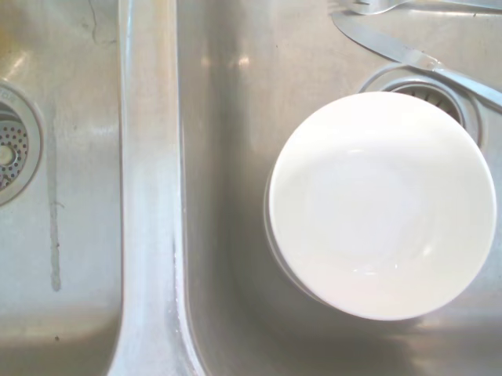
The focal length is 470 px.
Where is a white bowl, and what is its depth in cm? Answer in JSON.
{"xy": [381, 205], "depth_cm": 32.8}
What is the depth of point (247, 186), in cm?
40.6
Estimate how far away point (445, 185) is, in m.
0.325
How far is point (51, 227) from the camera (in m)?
0.403
